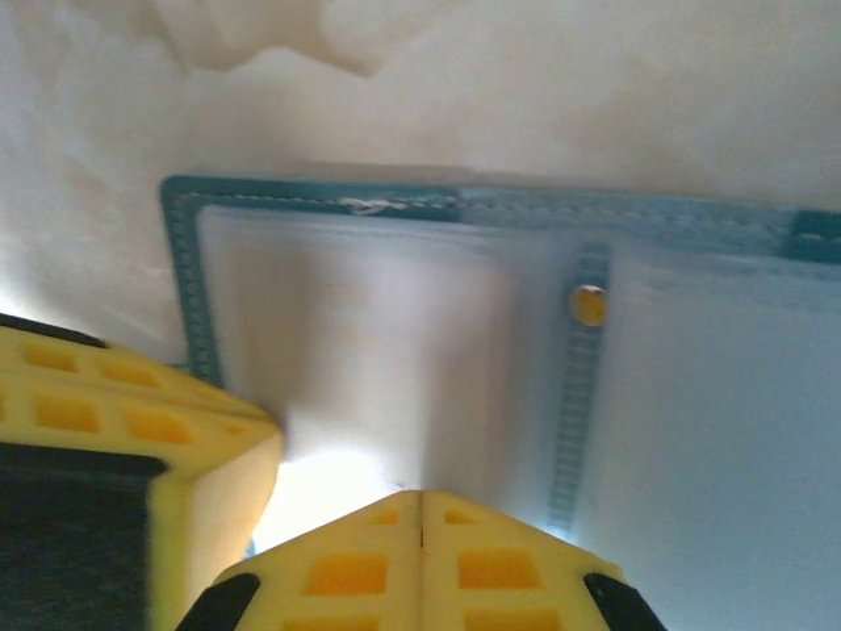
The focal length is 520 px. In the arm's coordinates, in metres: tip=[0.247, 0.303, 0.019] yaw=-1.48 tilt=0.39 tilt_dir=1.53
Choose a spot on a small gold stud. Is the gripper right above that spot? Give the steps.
Small gold stud: pixel (586, 305)
Where the gripper would land: (440, 486)
Offset right in the image ~ 0.022 m
Offset up in the image ~ 0.041 m
Image right, in the arm's axes = (cos(yaw), sin(yaw)) = (cos(-1.48), sin(-1.48)) = (0.091, -0.996)
Image up, in the arm's axes = (-sin(yaw), cos(yaw)) = (0.996, 0.091)
Move = offset right * image right + offset up * image up = 0.022 * (0.091, -0.996) + 0.041 * (0.996, 0.091) = (0.043, -0.018) m
Goal = tip + move = (0.247, 0.303) + (0.043, -0.018) = (0.290, 0.285) m
Length of the move = sqrt(0.043**2 + (-0.018)**2) = 0.047 m
Lined up (within 0.02 m)? 0.047 >= 0.02, so no
